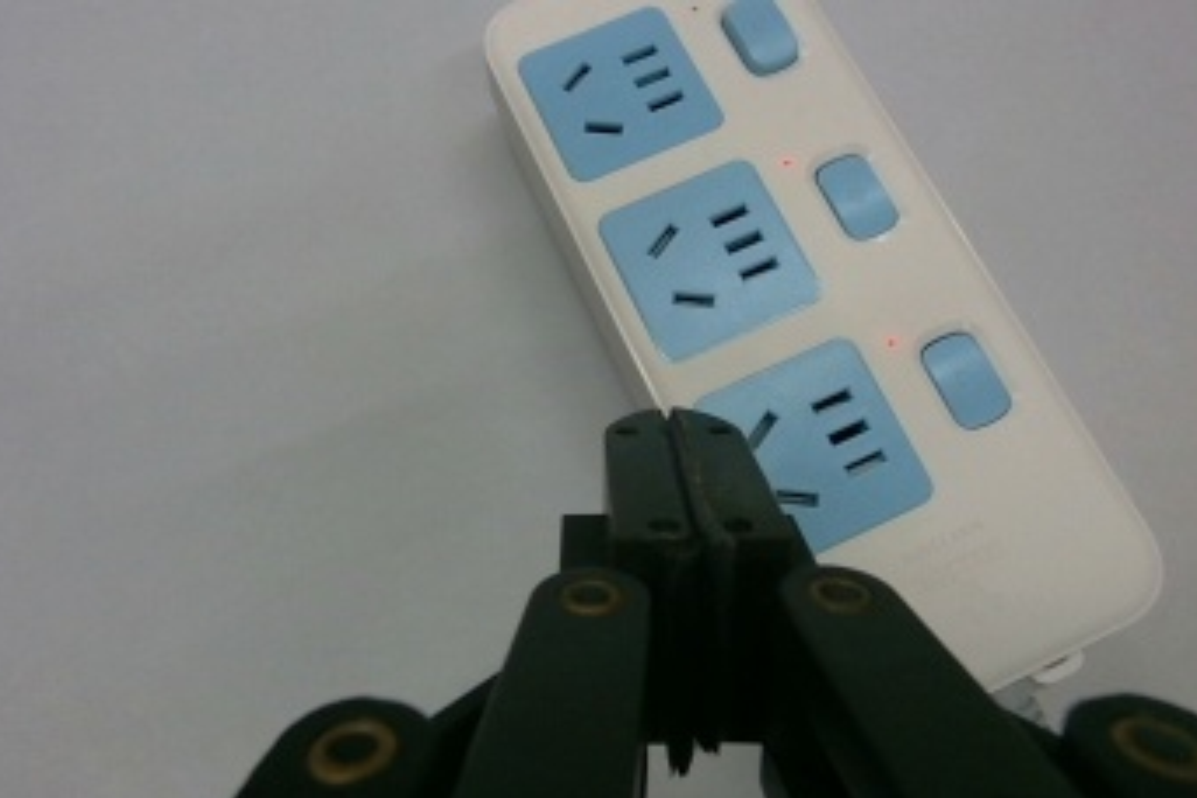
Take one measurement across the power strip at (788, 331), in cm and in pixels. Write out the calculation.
Real size ≈ 6.6 cm
Opposite edges: (675, 404), (956, 226)
Size in pixels = √((956 − 675)² + (404 − 226)²) = 333 px
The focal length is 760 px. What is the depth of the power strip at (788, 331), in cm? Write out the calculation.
Distance = focal length × real size ÷ size in pixels = 760 × 6.6 ÷ 333 = 15.1 cm
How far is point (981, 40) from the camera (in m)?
0.195
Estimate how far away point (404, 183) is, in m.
0.188
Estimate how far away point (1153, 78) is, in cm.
19.0
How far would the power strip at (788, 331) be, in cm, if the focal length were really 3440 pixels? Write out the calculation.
Distance = focal length × real size ÷ size in pixels = 3440 × 6.6 ÷ 333 = 68.2 cm
